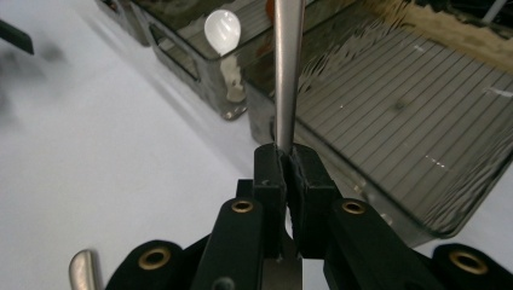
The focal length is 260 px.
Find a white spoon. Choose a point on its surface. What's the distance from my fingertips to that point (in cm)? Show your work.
Where the fingertips would meet: at (277, 160), depth ≈ 11.2 cm
White spoon: at (222, 23), depth ≈ 31.7 cm
Ahead = object depth - fingertip depth = 31.7 - 11.2 = 20.5 cm
Right of the fingertips ≈ -5.0 cm
Down from the fingertips ≈ -15.3 cm
Distance = sqrt(ahead^2 + right^2 + down^2) = sqrt(20.5^2 + (-5.0)^2 + (-15.3)^2) = 26.1 cm
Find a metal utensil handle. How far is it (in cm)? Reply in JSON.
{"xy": [293, 34], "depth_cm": 7.8}
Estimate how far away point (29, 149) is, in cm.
26.3
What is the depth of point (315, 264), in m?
0.183
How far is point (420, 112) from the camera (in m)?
0.248
